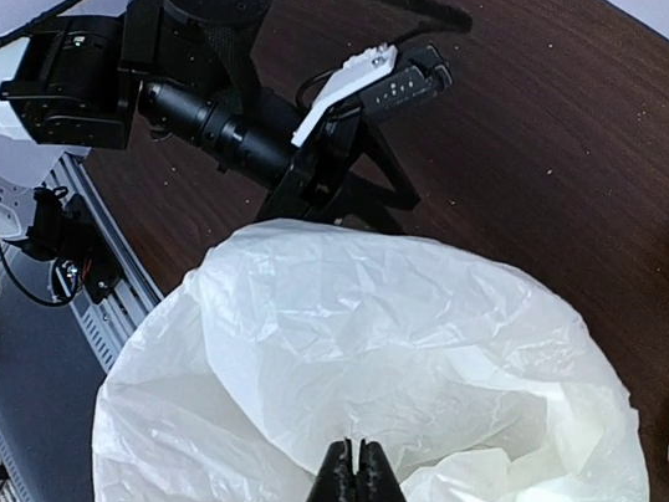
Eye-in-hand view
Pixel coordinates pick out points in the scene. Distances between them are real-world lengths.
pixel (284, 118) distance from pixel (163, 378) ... 16.2 cm
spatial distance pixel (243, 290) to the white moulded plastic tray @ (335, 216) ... not in the image
